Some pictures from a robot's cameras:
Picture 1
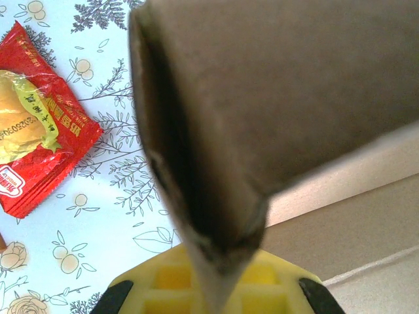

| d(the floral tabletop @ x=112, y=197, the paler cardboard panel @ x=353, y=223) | 154 millimetres |
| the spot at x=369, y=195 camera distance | 157 millimetres |
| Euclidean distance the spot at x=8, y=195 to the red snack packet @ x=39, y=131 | 45 millimetres |
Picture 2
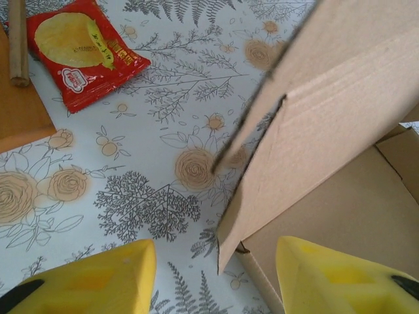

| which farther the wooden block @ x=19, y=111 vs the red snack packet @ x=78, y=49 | the red snack packet |
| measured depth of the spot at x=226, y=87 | 279 millimetres |
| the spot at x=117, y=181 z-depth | 212 millimetres |
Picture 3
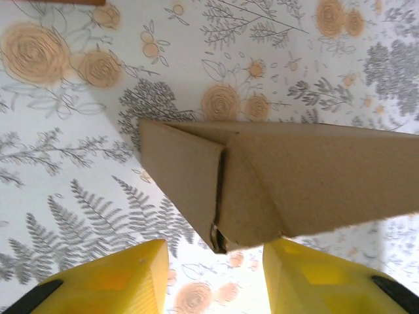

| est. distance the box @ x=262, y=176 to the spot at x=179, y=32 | 180 millimetres |
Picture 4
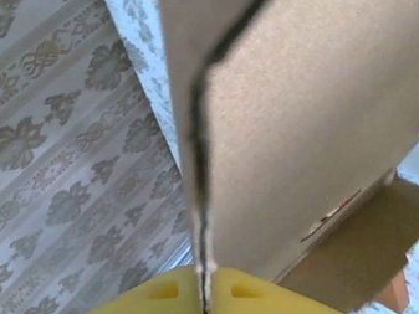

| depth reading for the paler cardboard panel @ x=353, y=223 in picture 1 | 152 millimetres |
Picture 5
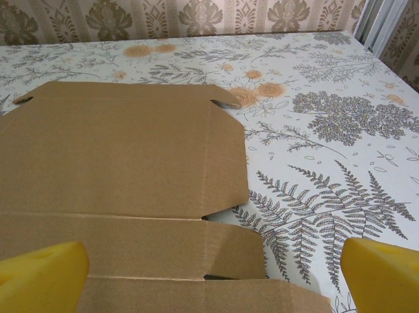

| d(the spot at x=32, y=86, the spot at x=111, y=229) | 249 millimetres |
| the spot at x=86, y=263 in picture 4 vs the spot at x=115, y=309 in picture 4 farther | the spot at x=86, y=263 in picture 4 |
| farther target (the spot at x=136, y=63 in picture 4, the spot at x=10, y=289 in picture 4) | the spot at x=10, y=289 in picture 4 |
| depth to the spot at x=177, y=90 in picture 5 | 287 millimetres |
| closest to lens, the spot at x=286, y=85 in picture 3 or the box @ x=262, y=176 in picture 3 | the box @ x=262, y=176 in picture 3 |
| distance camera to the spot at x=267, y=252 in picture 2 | 225 millimetres |
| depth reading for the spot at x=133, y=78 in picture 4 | 604 millimetres |
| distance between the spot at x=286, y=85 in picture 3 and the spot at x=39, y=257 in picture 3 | 272 millimetres |
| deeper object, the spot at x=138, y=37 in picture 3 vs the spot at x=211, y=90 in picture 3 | the spot at x=211, y=90 in picture 3 |
